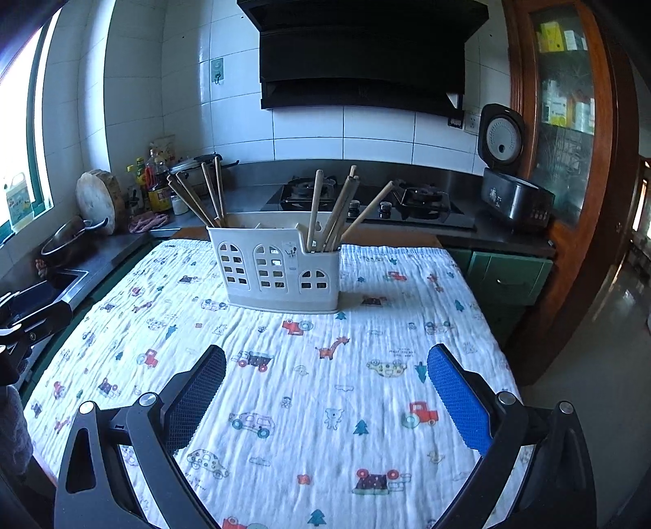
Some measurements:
<question>Tell me by how much point (x=466, y=178) is farther from the camera than point (x=438, y=335). (in cm)</question>
<answer>around 68.4 cm</answer>
<question>Point (x=476, y=312) or point (x=518, y=370): which one is nearer the camera?</question>
<answer>point (x=476, y=312)</answer>
<question>What is the true 3D distance from point (x=438, y=335) to point (x=466, y=178) (cm)?</question>
<answer>around 104.1 cm</answer>
